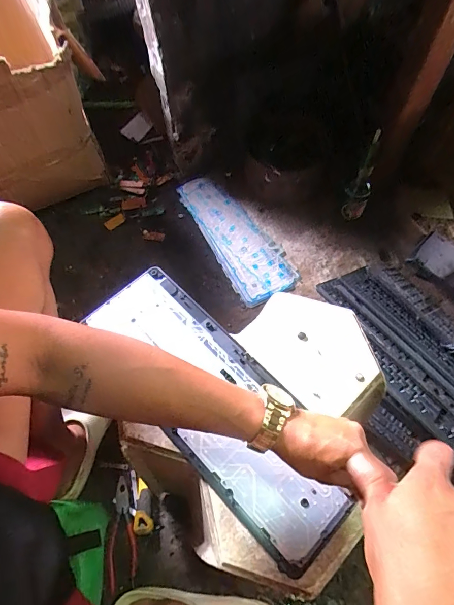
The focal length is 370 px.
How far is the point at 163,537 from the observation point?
64.6 centimetres

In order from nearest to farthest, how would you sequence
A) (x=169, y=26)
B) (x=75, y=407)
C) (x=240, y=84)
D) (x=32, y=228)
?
(x=75, y=407), (x=32, y=228), (x=169, y=26), (x=240, y=84)

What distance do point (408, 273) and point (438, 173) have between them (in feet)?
0.870

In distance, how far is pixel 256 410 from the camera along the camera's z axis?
382 mm

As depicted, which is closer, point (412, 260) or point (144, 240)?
point (412, 260)

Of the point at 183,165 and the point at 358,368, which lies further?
the point at 183,165

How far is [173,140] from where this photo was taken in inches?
35.88

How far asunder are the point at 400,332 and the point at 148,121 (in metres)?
0.826

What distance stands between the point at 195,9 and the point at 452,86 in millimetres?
598

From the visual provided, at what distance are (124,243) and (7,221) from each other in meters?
0.511

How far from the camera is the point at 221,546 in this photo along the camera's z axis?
439mm

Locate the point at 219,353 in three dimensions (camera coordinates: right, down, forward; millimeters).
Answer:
(-11, 75, 545)

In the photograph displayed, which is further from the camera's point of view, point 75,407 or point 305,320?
point 305,320

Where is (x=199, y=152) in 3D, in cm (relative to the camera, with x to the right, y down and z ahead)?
(-7.1, -38.4, 94.0)

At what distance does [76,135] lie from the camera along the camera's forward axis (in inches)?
29.91

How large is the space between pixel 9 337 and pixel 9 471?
0.256 metres

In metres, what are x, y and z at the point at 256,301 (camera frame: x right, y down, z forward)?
(0.069, -0.003, 0.862)

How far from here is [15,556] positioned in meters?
0.372

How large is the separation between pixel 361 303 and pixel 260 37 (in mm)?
610

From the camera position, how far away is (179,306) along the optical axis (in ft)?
1.918

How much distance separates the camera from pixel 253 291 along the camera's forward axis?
34.45 inches

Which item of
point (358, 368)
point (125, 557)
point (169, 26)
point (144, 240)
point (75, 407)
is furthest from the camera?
point (144, 240)

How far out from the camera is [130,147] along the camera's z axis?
1.069 metres
